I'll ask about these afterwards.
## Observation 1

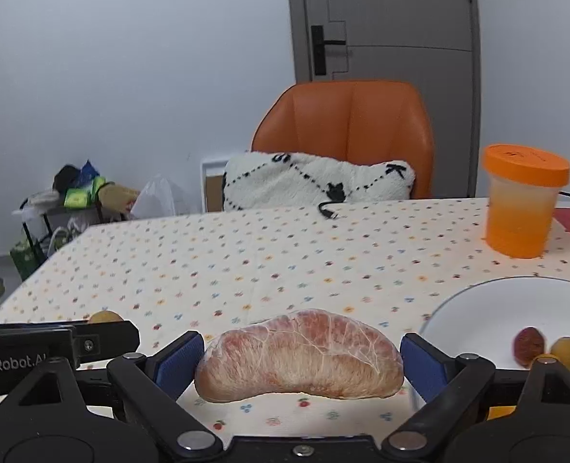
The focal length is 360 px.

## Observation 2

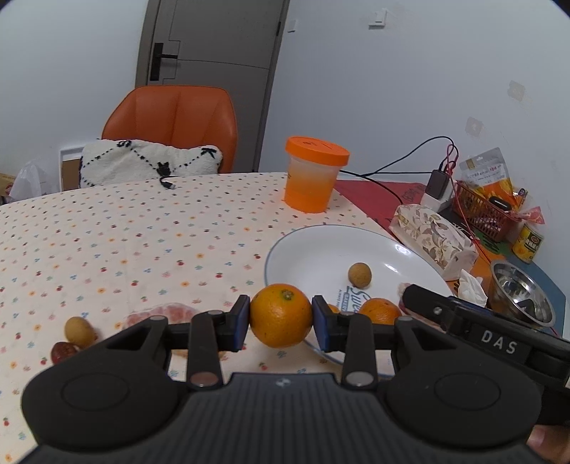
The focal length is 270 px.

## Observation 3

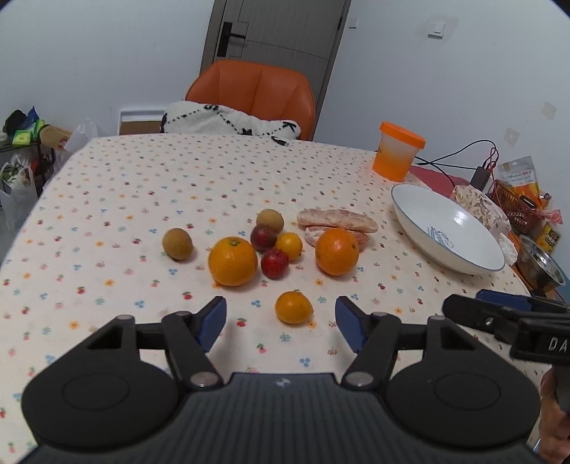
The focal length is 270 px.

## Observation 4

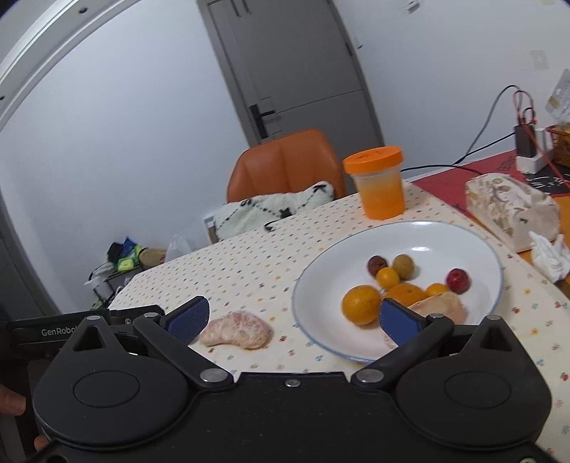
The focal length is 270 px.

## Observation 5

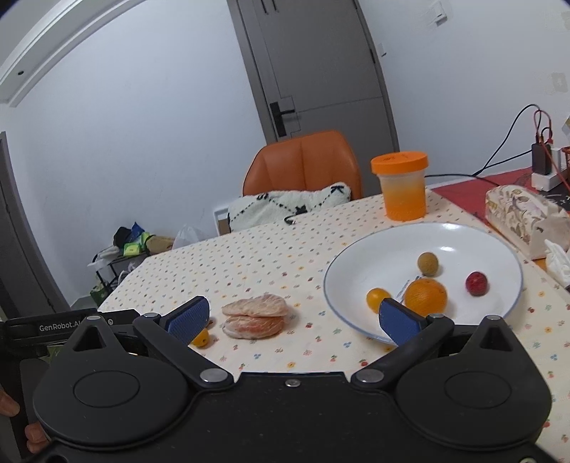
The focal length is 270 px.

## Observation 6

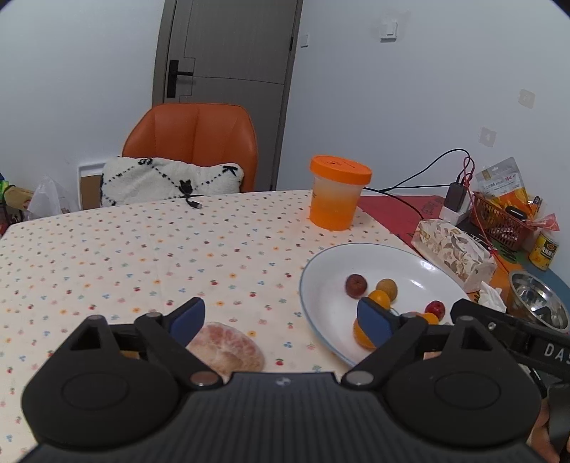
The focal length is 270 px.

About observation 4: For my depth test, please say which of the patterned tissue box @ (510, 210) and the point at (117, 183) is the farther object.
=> the point at (117, 183)
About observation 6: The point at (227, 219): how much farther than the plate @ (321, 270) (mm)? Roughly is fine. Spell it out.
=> one hundred thirty-five millimetres
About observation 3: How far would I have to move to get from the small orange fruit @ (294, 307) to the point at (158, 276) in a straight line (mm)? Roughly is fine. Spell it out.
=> one hundred seven millimetres
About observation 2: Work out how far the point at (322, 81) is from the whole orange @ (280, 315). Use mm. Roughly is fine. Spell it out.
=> one thousand three hundred nineteen millimetres
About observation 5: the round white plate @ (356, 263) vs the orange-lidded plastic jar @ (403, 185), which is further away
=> the orange-lidded plastic jar
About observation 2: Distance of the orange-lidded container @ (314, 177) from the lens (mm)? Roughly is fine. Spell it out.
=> three hundred eighty-seven millimetres
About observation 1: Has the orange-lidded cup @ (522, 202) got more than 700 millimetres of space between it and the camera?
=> no
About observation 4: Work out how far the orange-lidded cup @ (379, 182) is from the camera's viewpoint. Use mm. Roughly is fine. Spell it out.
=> three hundred ninety-three millimetres
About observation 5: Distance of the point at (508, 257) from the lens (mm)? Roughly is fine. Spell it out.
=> two hundred two millimetres
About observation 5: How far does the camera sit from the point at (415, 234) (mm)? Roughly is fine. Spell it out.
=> three hundred eleven millimetres
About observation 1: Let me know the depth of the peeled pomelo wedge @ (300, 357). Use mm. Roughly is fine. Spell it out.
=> one hundred fourteen millimetres
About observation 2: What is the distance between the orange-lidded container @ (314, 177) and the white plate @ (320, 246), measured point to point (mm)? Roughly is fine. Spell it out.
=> one hundred thirty-four millimetres
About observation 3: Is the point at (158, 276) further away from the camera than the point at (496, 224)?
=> no
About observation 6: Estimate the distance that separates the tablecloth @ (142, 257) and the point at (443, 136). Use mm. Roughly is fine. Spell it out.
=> nine hundred twenty-eight millimetres
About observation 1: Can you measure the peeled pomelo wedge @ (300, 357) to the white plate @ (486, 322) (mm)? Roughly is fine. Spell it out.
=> one hundred seventy-three millimetres
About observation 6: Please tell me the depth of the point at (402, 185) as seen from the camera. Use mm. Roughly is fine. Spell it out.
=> nine hundred forty-four millimetres
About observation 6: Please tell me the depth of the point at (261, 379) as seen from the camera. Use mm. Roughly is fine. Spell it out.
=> fifty-nine millimetres
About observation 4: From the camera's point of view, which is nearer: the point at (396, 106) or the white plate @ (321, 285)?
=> the white plate @ (321, 285)
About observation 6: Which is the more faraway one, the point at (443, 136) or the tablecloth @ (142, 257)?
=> the point at (443, 136)
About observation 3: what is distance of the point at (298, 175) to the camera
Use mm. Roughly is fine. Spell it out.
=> four hundred three millimetres
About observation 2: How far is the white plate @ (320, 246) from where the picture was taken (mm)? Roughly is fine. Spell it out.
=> two hundred ninety-nine millimetres
